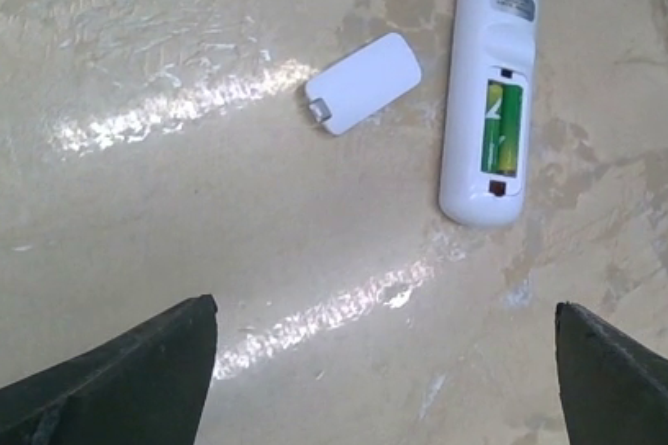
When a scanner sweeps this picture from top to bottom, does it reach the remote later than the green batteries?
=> no
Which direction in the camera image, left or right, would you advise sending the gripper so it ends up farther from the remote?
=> left
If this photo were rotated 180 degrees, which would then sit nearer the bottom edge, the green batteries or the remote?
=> the remote
